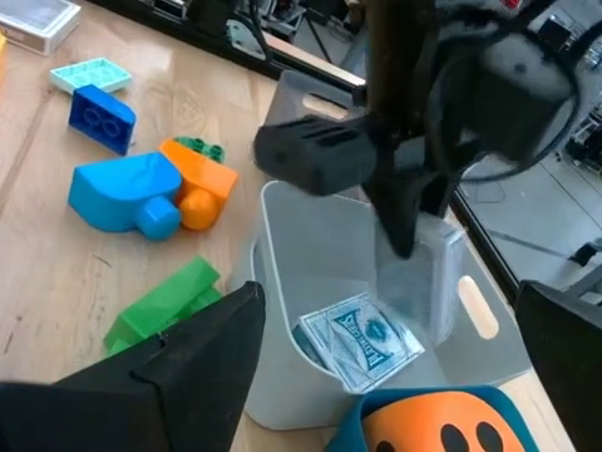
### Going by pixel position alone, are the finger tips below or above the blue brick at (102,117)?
Below

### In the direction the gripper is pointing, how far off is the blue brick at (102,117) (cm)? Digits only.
22.5

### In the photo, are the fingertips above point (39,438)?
Yes

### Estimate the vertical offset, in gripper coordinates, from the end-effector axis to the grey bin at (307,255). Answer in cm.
7.7 down

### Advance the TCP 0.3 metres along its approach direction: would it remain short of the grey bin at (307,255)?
No

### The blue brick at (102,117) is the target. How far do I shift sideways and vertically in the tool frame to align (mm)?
203 left, then 27 up

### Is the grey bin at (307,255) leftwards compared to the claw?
Yes

